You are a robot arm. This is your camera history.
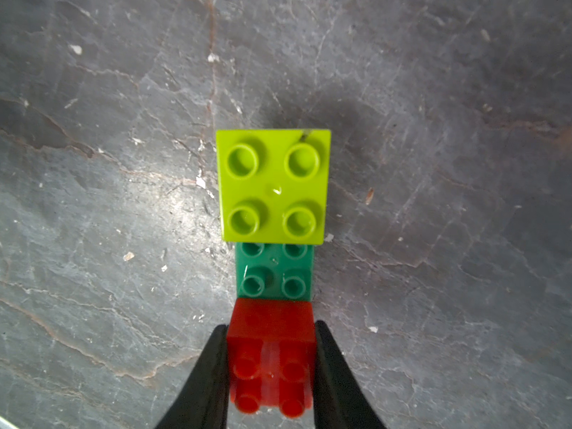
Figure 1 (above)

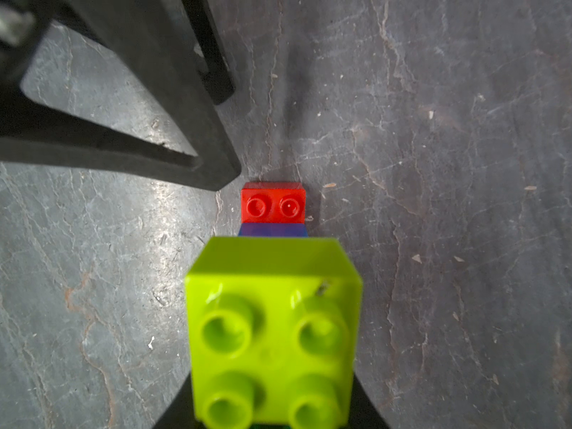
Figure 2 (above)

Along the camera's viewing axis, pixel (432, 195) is 145 mm out.
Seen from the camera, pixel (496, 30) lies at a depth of 135 mm.
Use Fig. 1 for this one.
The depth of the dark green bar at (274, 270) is 92 mm.
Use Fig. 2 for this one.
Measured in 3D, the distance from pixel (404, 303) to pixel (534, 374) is 93 mm.
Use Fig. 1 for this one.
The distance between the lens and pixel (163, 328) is 129 mm.
